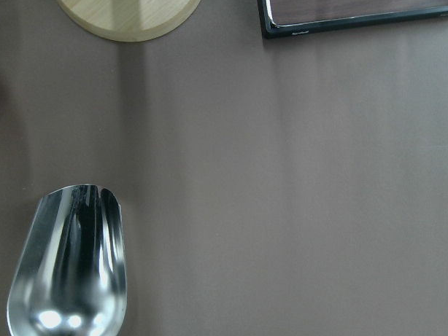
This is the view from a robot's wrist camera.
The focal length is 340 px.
Input: Let me know the depth of the surface at (x=340, y=170). No need to be exact.
Output: 33 centimeters
Input: Let me know the depth of the surface at (x=404, y=80). No need to be exact.
Output: 33 centimeters
Input: please estimate depth for the steel scoop at (x=68, y=271)
No need to be exact.
Output: 28 centimeters
Input: Roughly how far is the surface at (x=53, y=125) from the surface at (x=404, y=80) in the actual scene? No need to be exact.
Output: 33 centimeters
Input: What depth would a depth sensor at the camera report for the surface at (x=345, y=236)? No need to be exact.
Output: 33 centimeters
